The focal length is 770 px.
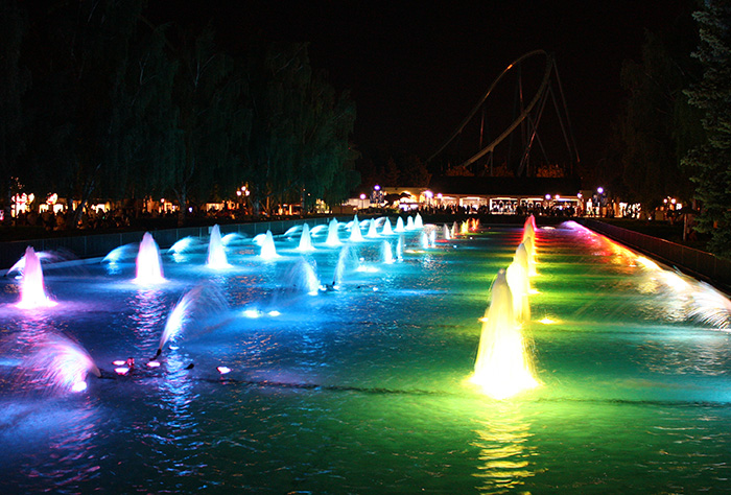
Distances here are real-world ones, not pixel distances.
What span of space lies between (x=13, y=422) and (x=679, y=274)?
820 inches

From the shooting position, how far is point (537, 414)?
8.50 m

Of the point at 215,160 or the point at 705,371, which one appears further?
the point at 215,160

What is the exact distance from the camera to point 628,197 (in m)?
69.9

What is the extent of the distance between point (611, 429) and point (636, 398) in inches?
55.8

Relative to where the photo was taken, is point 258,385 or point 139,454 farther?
point 258,385

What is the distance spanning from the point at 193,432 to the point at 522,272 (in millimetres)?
12660

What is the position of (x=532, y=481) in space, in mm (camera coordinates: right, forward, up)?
(1413, 6555, -1988)

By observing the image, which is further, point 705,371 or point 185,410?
point 705,371

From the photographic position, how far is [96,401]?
877 cm

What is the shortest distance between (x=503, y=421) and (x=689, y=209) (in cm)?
3277

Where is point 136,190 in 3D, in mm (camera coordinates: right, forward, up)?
(-12096, 40781, 3003)

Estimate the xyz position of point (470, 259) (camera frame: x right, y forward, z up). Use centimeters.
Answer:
(419, 3086, -48)

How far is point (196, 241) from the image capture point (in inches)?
1452

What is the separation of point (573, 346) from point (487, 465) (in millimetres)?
5959

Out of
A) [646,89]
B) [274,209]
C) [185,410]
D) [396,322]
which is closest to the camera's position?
[185,410]

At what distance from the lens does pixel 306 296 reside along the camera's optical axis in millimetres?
18578

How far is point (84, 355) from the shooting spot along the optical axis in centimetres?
1054

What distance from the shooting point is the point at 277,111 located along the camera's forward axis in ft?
174

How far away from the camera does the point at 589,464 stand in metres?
6.98

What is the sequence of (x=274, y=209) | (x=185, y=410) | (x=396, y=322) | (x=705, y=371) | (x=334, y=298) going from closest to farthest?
(x=185, y=410), (x=705, y=371), (x=396, y=322), (x=334, y=298), (x=274, y=209)

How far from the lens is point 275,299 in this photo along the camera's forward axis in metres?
17.9

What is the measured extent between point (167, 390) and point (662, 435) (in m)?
5.61
